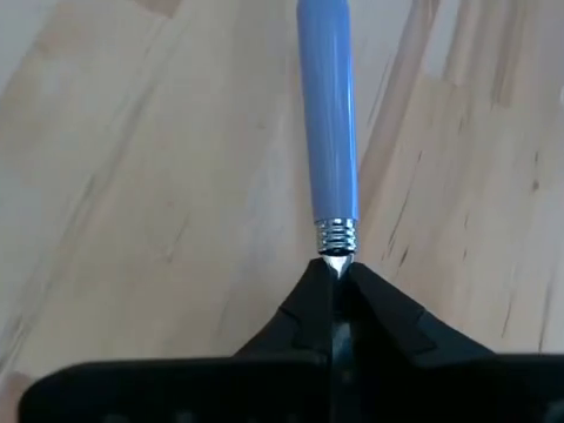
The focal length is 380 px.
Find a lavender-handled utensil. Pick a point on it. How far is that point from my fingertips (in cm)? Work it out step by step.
Where the fingertips would meet: at (347, 277), depth ≈ 10.9 cm
Lavender-handled utensil: at (328, 112), depth ≈ 10.4 cm
Forward = object depth - fingertip depth = 10.4 - 10.9 = -0.5 cm
Right of the fingertips ≈ -0.6 cm
Down from the fingertips ≈ -4.6 cm
Straight-line distance = sqrt(forward^2 + right^2 + down^2) = sqrt((-0.5)^2 + (-0.6)^2 + (-4.6)^2) = 4.7 cm
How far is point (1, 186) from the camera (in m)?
0.118
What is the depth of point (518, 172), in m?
0.146
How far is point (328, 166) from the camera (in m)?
0.103
